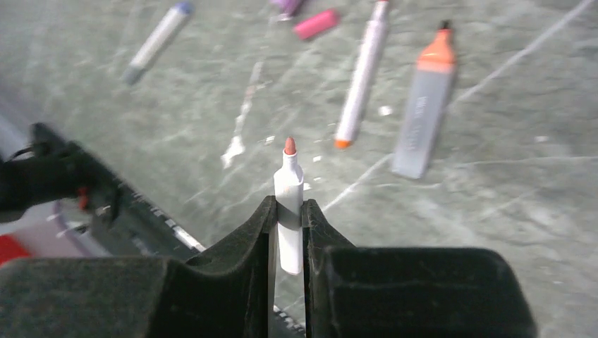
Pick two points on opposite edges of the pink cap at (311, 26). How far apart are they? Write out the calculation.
Real span ~ 3.3 cm
Edge pixels: (296, 34), (336, 15)
Span in the image = sqrt((336 - 296)**2 + (34 - 15)**2) = 44 px
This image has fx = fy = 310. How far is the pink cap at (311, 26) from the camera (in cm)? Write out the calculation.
Depth = focal length * real span / span in the image = 310 * 3.3 / 44 = 23.2 cm
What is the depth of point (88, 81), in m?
0.38
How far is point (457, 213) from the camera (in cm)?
21.8
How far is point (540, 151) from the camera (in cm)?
18.9
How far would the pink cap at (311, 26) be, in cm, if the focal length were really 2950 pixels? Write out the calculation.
Depth = focal length * real span / span in the image = 2950 * 3.3 / 44 = 221.2 cm
